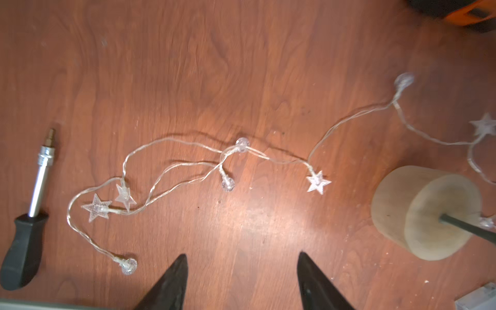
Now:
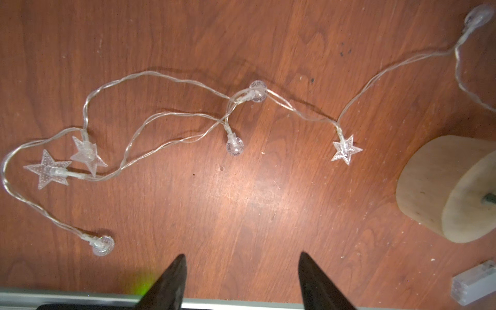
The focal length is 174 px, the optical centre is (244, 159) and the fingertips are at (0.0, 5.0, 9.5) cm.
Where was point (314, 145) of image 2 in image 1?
[291, 180]
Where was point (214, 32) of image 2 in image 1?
[210, 109]
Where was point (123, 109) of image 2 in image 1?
[149, 163]
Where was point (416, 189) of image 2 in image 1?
[384, 212]
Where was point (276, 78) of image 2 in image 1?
[256, 134]
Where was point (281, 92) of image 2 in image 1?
[261, 143]
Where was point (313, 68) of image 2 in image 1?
[283, 125]
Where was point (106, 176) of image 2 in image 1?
[134, 211]
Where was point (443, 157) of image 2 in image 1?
[399, 184]
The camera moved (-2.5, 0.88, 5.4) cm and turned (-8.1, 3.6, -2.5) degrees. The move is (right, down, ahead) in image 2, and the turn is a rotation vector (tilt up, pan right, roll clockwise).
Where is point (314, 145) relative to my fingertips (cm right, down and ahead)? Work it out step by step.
Same point in image 1: (291, 180)
Lens distortion: small
With the camera's turn undone = (291, 180) rotated by (8.1, -3.6, 2.5) degrees = (279, 157)
Shift in x = 279 - 314 = -35 px
Pixels from centre = 279 - 244 = 35 px
Depth = (focal length * move right - pixels from centre * move ahead) / shift = (174 * (-2.5) - 35 * 5.4) / (-35) = (-435 - 189) / (-35) = -624 / (-35) = 17.8 cm
Right of the camera = (x - centre x) * depth / focal length = (314 - 244) * 17.8 / 174 = 7.2 cm
Down from the camera = (y - centre y) * depth / focal length = (145 - 159) * 17.8 / 174 = -1.4 cm
Offset = (right, down, depth) - fingertips = (7.2, -1.4, 17.8) - (0.0, 5.0, 9.5) = (7.2, -6.4, 8.3) cm
Between the fingers? no
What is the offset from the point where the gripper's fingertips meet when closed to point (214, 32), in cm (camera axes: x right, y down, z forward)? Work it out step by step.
Same point in image 1: (210, 109)
Lens distortion: small
With the camera's turn undone = (210, 109) rotated by (8.1, -3.6, 2.5) degrees = (199, 78)
Shift in y = 78 - 32 = 46 px
Pixels from centre = 78 - 159 = -81 px
Depth = (focal length * move down - pixels from centre * move ahead) / shift = (174 * 0.88 - (-81) * 5.4) / 46 = (153.12 - (-437.4)) / 46 = 590.52 / 46 = 12.8 cm
Right of the camera ~ -2.2 cm
Down from the camera ~ -8.8 cm
Offset = (right, down, depth) - fingertips = (-2.2, -8.8, 12.8) - (0.0, 5.0, 9.5) = (-2.2, -13.8, 3.3) cm
Between the fingers? no
